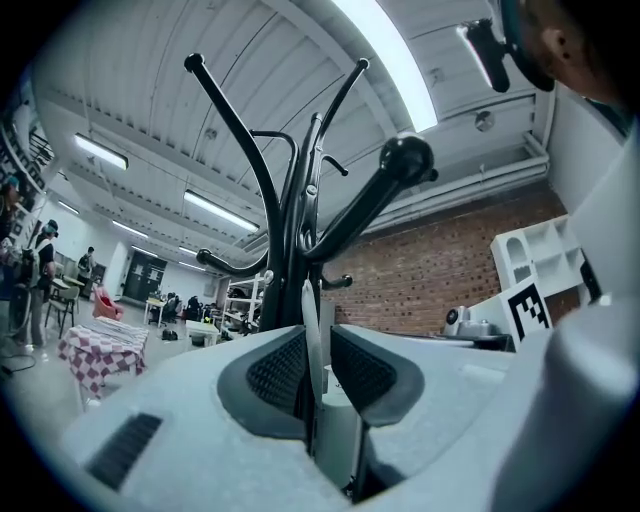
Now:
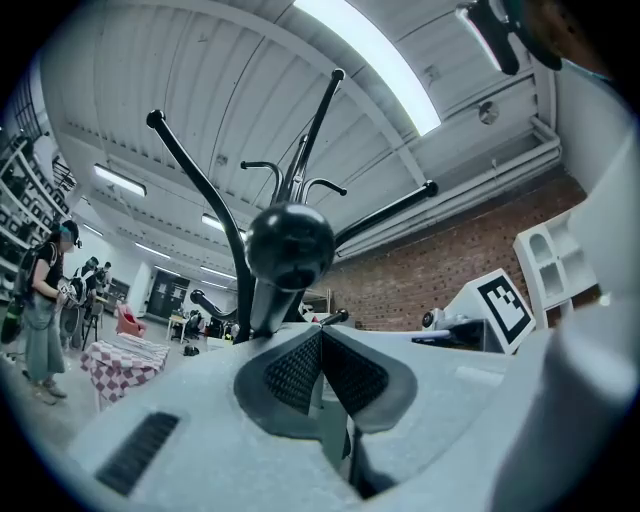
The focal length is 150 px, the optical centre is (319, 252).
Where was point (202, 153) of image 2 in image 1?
[191, 126]
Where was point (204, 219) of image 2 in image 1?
[186, 195]
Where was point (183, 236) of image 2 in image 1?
[162, 214]
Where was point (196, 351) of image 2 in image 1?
[174, 335]
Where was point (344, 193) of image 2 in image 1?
[345, 174]
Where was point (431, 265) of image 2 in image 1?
[411, 256]
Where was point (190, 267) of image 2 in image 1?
[168, 247]
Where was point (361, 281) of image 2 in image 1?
[342, 267]
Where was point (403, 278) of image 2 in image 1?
[383, 267]
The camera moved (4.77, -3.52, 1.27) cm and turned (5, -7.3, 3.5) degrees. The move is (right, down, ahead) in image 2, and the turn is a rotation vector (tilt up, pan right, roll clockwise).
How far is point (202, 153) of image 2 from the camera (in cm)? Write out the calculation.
Match in image 1: (191, 126)
Lens distortion: too large to triangulate
Estimated depth ~ 133.6 cm
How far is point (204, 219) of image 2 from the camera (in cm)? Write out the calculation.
Match in image 1: (186, 195)
Lens distortion: too large to triangulate
Estimated depth ~ 184.9 cm
